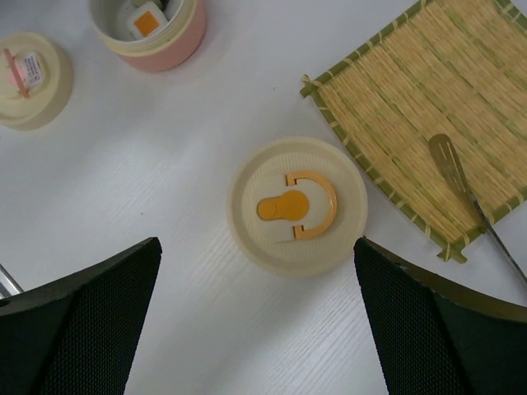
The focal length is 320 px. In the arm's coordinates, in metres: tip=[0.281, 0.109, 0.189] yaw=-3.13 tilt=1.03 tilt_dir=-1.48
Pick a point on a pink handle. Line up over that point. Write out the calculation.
Pink handle: at (22, 86)
Where the gripper would land: (275, 245)
Gap right in the image ≈ -0.294 m
Gap up in the image ≈ 0.181 m
Image right, in the arm's axes = (cos(yaw), sin(yaw)) = (cos(-3.13), sin(-3.13)) = (-1.000, -0.012)
Image up, in the arm's axes = (-sin(yaw), cos(yaw)) = (0.012, -1.000)
Move = gap right × image right + gap up × image up = -0.294 × (-1.000, -0.012) + 0.181 × (0.012, -1.000) = (0.296, -0.177) m
Target = tip + move = (0.281, 0.109) + (0.296, -0.177) = (0.577, -0.068) m
Distance to move = √(0.296² + (-0.177)²) = 0.345 m
Lined up before moving (within 0.02 m)? 0.345 ≥ 0.02, so no
